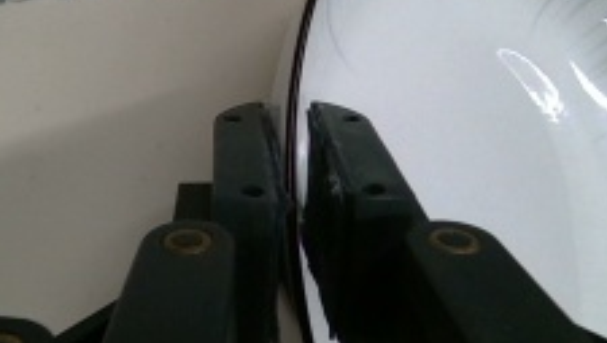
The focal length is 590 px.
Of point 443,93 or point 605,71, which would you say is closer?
point 443,93

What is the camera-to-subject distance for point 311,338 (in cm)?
8.0

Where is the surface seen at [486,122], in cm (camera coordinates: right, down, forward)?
(5.3, -1.4, 17.5)

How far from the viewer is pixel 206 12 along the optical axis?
5.15 inches

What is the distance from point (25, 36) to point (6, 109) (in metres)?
0.015

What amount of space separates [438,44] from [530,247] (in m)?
0.065

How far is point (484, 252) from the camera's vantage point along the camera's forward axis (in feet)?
0.250

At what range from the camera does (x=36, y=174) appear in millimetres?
105

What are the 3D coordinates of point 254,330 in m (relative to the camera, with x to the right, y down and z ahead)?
(-0.007, 0.022, 0.081)

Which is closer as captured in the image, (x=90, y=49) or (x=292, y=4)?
(x=90, y=49)

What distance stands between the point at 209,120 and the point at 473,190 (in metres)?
0.080

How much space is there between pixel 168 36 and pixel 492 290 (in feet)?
0.284

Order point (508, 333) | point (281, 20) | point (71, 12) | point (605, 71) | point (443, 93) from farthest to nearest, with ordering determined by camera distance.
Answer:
1. point (605, 71)
2. point (443, 93)
3. point (281, 20)
4. point (71, 12)
5. point (508, 333)

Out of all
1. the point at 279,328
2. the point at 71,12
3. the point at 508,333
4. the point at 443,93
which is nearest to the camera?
the point at 508,333

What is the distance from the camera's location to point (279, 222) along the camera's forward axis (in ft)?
0.269

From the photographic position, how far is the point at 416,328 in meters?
0.076

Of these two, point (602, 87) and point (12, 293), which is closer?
point (12, 293)

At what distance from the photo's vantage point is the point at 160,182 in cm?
11.8

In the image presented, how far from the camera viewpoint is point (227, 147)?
0.093 m

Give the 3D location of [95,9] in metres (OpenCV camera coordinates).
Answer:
(-0.043, -0.033, 0.116)

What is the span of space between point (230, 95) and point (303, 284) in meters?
0.060

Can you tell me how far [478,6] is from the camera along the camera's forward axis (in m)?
0.174

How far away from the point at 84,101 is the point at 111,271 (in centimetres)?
3.4
